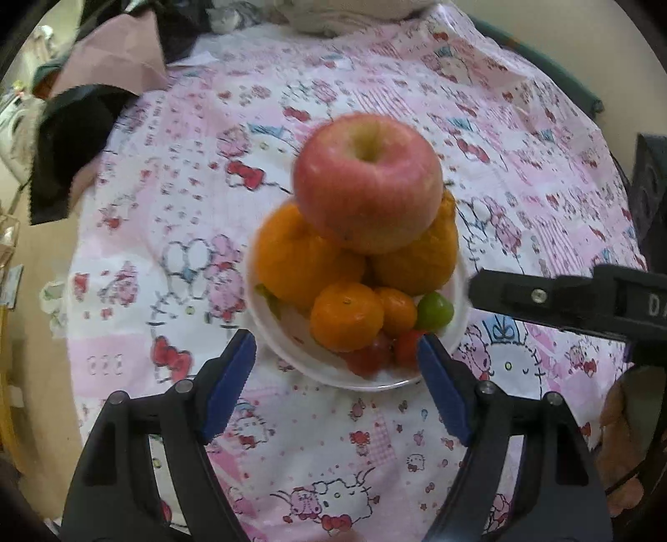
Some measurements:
The z-distance from the camera to the point at (247, 446) is 145 millimetres.
Between the point at (191, 409) and the point at (405, 306), the one that lies farther from the camera is the point at (405, 306).
The estimated distance from the point at (191, 409) to the point at (247, 446) is 118 millimetres.
